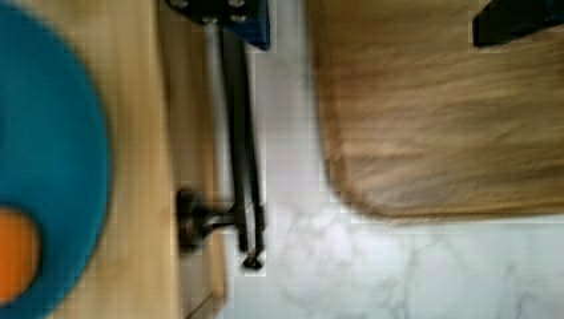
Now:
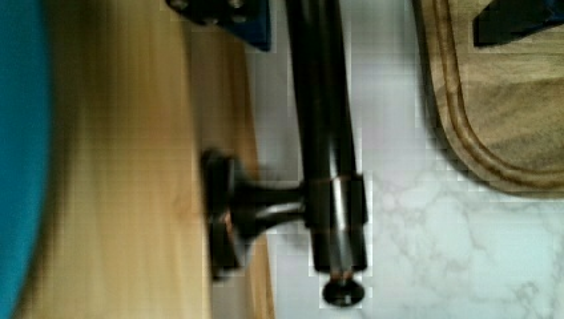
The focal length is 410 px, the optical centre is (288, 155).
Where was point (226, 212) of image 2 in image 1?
[190, 219]
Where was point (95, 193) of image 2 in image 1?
[130, 205]
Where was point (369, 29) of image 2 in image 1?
[294, 117]
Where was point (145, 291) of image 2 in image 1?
[149, 250]
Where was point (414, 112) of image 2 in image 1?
[320, 168]
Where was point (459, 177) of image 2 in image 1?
[344, 210]
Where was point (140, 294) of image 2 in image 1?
[147, 251]
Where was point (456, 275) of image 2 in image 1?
[343, 272]
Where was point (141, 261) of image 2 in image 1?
[148, 236]
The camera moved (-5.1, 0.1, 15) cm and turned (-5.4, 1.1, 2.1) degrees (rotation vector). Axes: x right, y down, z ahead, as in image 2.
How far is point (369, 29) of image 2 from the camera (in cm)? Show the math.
Same point in image 1: (294, 117)
Lens distortion: small
Corrected for the turn = (294, 117) rotated by (5.4, -1.1, -2.1) degrees = (284, 78)
Disparity in x = 284 − 369 = -85 px
Pixels from centre = 284 − 288 = -4 px
Depth = (focal length × move right − pixels from centre × move ahead) / disparity = (410 × (-5.1) − (-4) × 15) / (-85) = (-2091 − (-60)) / (-85) = -2031 / (-85) = 23.9 cm
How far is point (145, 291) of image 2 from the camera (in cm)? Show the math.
Same point in image 1: (149, 250)
Lens distortion: small
Corrected for the turn = (149, 250) rotated by (5.4, -1.1, -2.1) degrees = (146, 216)
Disparity in y = 216 − 291 = -75 px
Pixels from centre = 216 − 155 = 61 px
Depth = (focal length × move down − pixels from centre × move ahead) / disparity = (410 × 0.1 − 61 × 15) / (-75) = (41 − 915) / (-75) = -874 / (-75) = 11.7 cm
